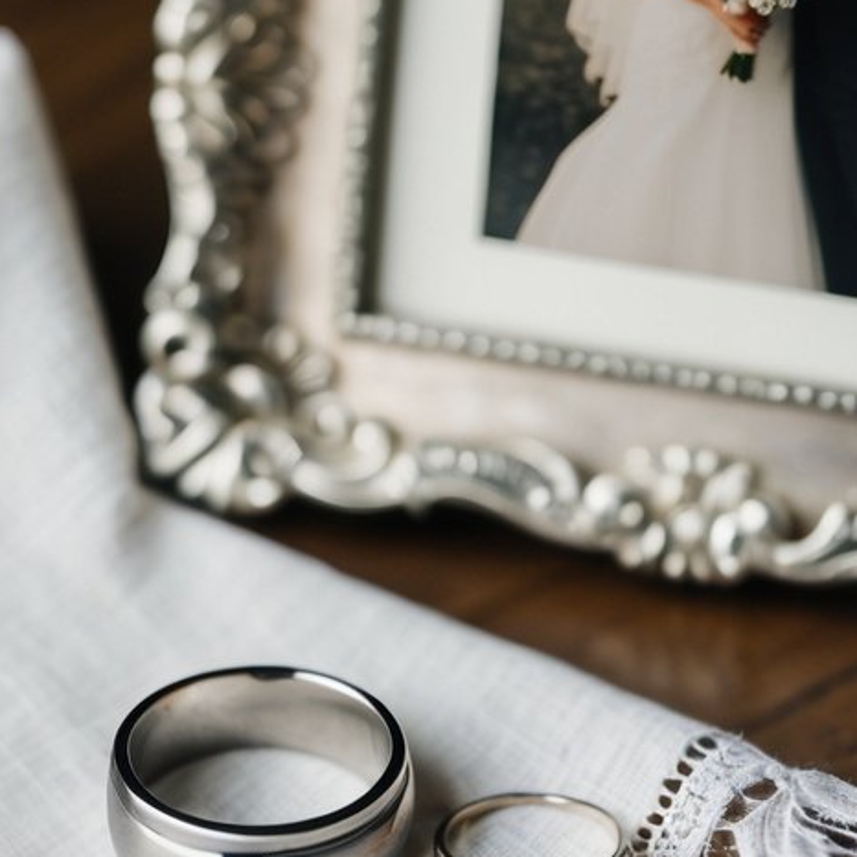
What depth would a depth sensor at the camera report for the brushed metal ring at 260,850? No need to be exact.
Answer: about 11 inches
